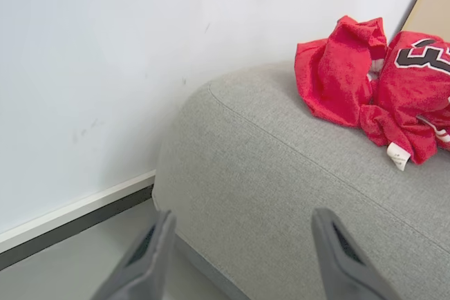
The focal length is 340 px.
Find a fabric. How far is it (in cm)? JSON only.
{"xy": [379, 87], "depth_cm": 40.3}
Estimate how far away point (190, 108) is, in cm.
46.4
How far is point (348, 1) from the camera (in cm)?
92.7
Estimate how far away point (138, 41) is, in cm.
48.1
